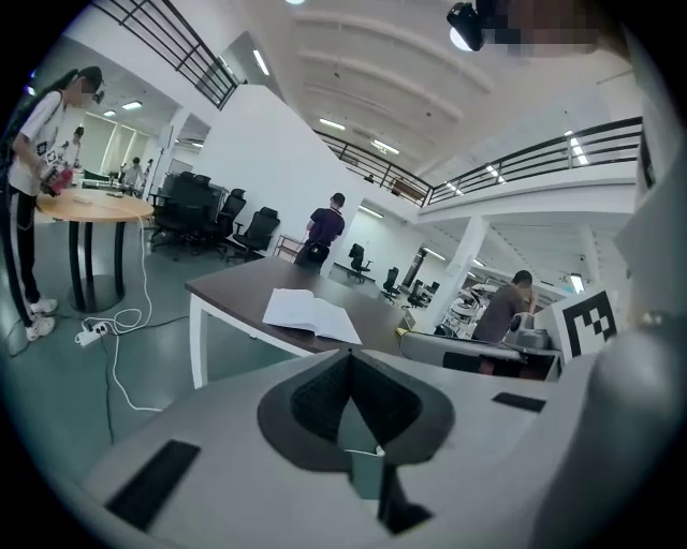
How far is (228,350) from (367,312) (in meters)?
1.12

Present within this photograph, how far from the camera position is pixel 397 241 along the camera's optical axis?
19.499 feet

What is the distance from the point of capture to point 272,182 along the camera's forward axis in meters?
2.81

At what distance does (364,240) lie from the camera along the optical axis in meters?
5.83

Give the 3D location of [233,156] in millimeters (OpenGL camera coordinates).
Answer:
(-2350, 2445, -2564)

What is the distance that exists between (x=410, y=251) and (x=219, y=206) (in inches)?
239.82

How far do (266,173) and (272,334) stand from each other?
343.3 cm

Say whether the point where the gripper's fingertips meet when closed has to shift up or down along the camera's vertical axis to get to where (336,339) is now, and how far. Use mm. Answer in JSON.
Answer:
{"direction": "down", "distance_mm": 193}

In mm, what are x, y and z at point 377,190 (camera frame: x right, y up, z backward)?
(927, 2378, -4364)

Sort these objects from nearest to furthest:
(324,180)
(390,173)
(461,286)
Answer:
(461,286) → (324,180) → (390,173)

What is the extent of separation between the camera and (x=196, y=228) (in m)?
1.96

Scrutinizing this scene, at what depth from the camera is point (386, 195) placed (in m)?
4.41

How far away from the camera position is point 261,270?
82.1 cm

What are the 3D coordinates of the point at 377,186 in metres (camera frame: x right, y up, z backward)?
(0.929, 2.508, -4.343)

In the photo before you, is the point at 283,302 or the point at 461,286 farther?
the point at 461,286

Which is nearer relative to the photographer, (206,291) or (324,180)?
(206,291)

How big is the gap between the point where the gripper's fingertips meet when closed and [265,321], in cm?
46.0

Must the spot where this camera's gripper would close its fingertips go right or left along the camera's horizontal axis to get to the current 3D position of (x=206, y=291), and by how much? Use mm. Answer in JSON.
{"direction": "left", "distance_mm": 473}

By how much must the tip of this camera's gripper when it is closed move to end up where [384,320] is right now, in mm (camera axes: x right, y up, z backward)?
(234, -242, -844)

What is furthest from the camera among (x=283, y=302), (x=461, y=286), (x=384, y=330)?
(x=461, y=286)

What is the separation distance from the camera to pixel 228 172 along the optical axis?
2.62 m

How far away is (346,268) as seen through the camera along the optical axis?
19.349 ft

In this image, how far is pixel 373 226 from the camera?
18.920ft

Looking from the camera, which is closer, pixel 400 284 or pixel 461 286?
pixel 461 286

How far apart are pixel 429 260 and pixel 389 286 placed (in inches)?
86.62

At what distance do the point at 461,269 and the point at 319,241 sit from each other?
2207 millimetres

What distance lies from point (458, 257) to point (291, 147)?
3.76 metres
